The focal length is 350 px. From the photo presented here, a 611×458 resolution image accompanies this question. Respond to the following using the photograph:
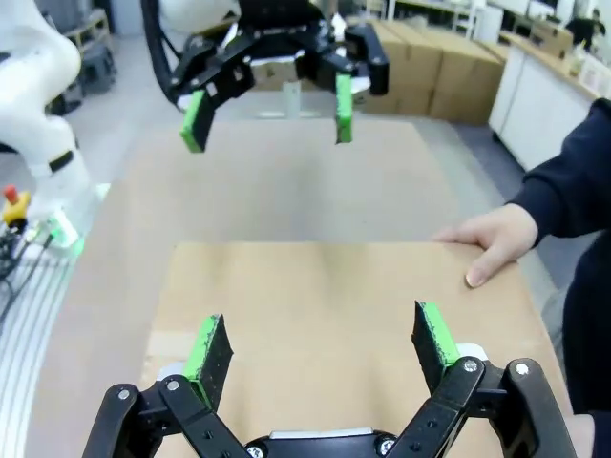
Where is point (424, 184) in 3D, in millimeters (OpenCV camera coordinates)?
(206, -90, 578)

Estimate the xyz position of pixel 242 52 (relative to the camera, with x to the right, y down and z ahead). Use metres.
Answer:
(-0.045, -0.130, 0.221)

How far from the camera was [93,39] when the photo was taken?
3006 mm

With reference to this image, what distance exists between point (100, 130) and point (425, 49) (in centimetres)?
245.5

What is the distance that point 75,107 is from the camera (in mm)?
2516

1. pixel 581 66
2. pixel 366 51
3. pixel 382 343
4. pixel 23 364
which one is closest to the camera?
pixel 366 51

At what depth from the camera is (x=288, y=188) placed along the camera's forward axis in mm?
553

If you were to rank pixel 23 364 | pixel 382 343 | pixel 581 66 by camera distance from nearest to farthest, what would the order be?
pixel 382 343 → pixel 23 364 → pixel 581 66

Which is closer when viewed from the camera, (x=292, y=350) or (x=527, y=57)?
(x=292, y=350)

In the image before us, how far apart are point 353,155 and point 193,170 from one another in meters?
0.29

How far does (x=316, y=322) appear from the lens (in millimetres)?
272

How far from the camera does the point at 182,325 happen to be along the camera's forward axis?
0.26 meters

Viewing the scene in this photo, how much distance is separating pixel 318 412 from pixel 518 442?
171 mm

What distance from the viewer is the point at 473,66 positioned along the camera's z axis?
2268mm

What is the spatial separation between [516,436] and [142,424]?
0.11m

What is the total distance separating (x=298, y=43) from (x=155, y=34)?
0.613 ft

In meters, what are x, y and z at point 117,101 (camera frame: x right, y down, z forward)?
(-1.629, -1.170, 2.553)

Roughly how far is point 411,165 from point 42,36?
0.70 m

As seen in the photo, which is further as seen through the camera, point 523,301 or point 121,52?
point 121,52

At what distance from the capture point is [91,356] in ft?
1.09

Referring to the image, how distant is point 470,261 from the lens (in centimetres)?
32.2

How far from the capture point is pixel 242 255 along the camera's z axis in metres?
0.32

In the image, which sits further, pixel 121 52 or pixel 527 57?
pixel 121 52
